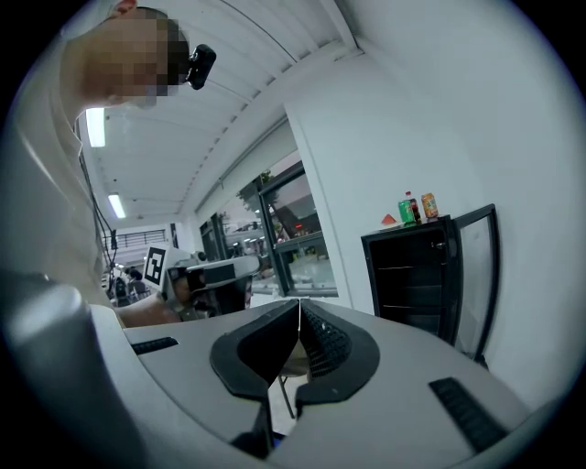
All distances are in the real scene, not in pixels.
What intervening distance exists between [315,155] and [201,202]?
9.805 feet

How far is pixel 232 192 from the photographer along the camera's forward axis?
2.101 meters

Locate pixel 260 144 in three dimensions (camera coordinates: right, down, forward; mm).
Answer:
(-539, -1222, 1668)

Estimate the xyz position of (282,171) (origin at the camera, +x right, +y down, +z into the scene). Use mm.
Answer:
(-211, -749, 1587)

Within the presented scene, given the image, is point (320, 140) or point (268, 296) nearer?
point (320, 140)

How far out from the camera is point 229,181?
2.123m

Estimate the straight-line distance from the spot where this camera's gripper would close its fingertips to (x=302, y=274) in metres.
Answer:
1.675

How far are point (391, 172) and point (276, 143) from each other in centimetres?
139.0

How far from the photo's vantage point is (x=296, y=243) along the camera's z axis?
62.64 inches

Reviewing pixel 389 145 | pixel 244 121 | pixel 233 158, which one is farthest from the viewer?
pixel 233 158

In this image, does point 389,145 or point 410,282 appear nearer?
point 410,282

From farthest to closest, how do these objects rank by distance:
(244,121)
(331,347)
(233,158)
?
(233,158), (244,121), (331,347)

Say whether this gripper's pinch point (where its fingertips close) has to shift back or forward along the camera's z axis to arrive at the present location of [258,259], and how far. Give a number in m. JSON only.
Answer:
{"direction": "forward", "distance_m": 0.072}

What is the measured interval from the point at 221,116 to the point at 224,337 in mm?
2347

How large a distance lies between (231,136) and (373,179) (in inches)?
77.79

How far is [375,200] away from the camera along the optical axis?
32.44 inches

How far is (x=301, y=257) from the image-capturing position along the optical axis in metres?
1.670

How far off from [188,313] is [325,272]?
1492 mm

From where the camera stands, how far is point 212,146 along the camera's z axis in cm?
182.3

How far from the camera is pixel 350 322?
0.074m

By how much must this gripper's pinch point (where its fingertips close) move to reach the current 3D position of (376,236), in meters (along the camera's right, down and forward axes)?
(0.346, -0.039, 0.462)

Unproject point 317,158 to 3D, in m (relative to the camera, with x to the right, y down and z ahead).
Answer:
(0.141, -0.611, 1.050)

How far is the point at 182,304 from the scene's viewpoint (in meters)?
0.136

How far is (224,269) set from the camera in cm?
15.9

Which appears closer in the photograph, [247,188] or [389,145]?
[389,145]

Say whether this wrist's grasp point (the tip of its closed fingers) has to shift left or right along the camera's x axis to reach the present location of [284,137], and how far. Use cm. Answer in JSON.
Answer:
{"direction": "left", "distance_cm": 18.0}

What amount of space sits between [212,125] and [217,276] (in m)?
2.330
